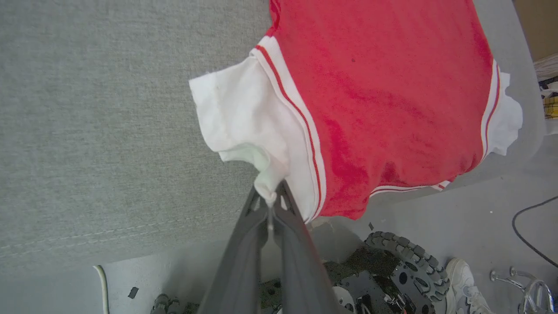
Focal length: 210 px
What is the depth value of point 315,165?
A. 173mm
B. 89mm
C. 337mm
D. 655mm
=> A. 173mm
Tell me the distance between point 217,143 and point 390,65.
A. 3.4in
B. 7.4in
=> B. 7.4in
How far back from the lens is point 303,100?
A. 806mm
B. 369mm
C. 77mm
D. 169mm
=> D. 169mm
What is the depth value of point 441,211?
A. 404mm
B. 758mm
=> B. 758mm
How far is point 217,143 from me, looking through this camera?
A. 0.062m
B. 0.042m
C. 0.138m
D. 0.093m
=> C. 0.138m
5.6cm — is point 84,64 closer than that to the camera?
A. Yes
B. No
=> B. No
